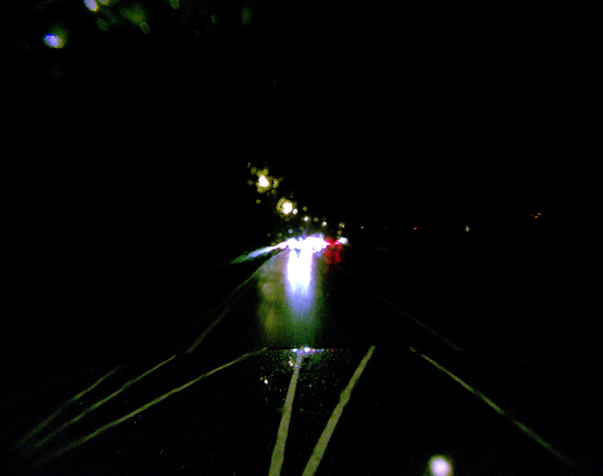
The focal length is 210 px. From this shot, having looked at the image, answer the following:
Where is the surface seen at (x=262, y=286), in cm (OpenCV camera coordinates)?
(-143, 161, 747)

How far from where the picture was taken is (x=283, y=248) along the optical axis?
32191 millimetres

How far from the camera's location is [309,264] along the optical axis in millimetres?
13317

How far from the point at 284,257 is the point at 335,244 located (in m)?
9.72

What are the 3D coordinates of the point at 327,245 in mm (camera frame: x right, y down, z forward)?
(3100, 672, 25994)

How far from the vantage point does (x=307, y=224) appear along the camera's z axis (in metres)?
68.7

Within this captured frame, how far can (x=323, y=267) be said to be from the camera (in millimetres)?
11848

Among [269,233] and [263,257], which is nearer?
[263,257]

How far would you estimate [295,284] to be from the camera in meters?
7.62

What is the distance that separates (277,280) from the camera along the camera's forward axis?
8446 mm

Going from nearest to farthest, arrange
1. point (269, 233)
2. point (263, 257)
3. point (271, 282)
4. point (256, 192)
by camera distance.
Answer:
point (271, 282), point (263, 257), point (256, 192), point (269, 233)

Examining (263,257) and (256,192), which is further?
(256,192)

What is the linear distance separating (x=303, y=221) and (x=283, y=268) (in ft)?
189

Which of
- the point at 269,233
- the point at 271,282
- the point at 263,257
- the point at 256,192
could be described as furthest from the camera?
the point at 269,233

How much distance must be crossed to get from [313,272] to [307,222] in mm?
59334

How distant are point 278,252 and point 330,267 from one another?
11.9m

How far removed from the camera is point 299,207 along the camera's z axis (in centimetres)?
4286

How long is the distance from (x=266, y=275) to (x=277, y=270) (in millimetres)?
1065

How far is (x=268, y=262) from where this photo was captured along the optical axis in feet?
46.9

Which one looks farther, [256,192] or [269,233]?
[269,233]

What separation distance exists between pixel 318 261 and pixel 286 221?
96.9 feet

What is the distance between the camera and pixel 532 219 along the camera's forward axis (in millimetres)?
14738

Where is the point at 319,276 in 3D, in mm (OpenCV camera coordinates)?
(729, 1549, 9181)
